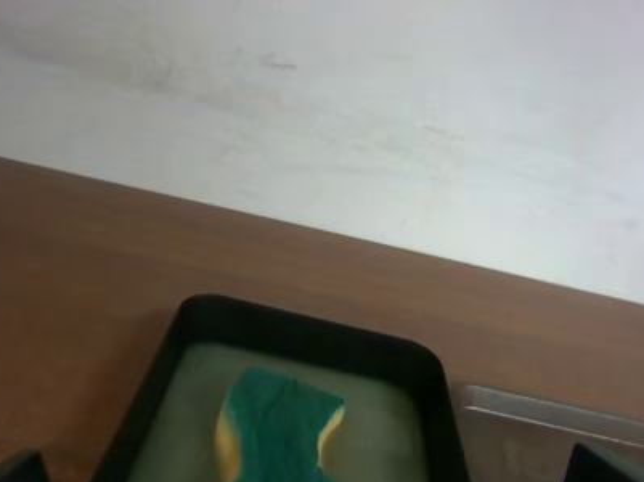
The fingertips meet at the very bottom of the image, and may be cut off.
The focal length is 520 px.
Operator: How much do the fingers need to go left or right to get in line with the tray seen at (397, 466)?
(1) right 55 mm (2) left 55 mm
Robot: 1
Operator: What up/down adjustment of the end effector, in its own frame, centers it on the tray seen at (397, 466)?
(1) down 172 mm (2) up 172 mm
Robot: 1
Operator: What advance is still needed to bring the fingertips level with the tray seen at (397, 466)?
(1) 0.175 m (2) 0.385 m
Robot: 1
